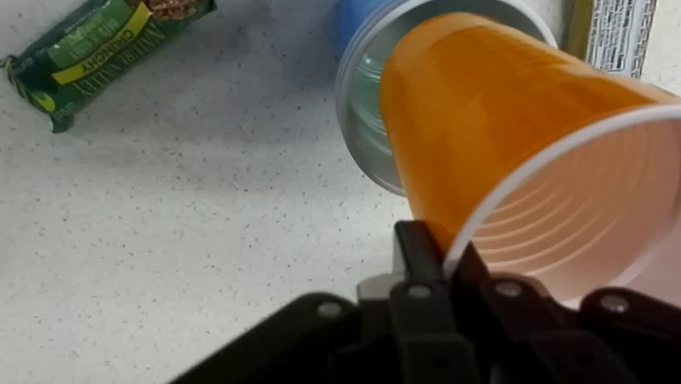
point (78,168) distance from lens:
396 mm.
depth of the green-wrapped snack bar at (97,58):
340 mm.
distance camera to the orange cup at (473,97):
174 mm.
